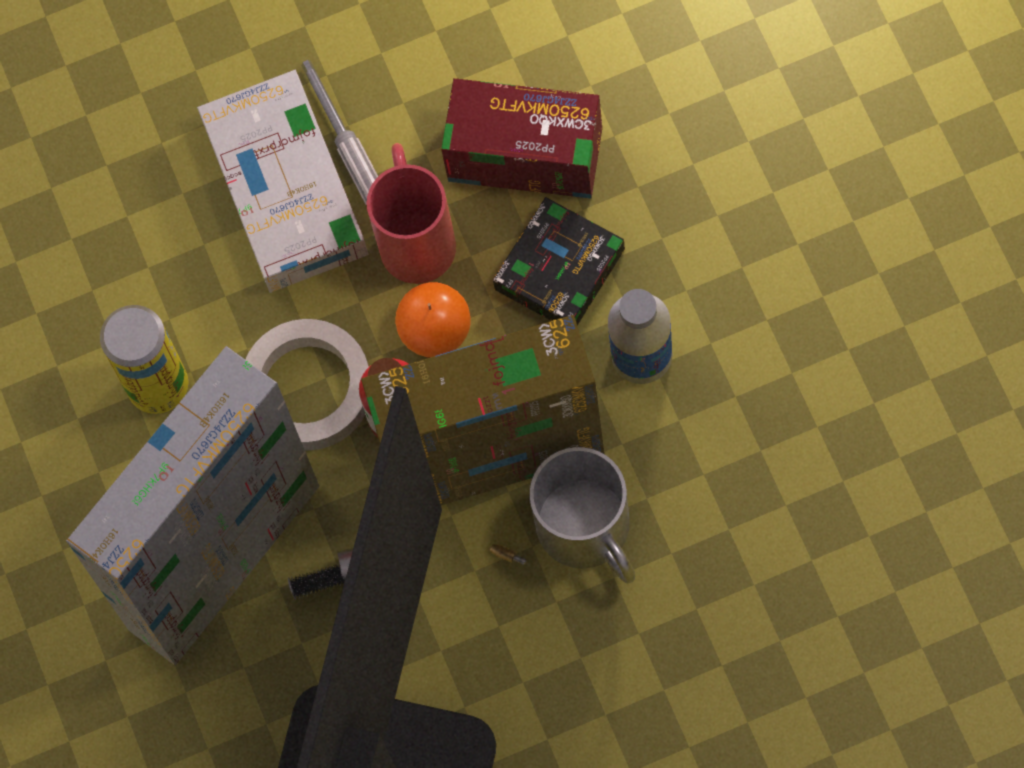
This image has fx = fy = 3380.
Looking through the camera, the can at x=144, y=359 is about 2.73 m away.
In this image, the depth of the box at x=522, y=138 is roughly 2.83 m.
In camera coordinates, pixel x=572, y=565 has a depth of 2.78 m.
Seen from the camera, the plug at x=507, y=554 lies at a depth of 2.78 m.
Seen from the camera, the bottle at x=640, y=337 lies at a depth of 2.74 m.
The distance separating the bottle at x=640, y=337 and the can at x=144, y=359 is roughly 0.40 m.
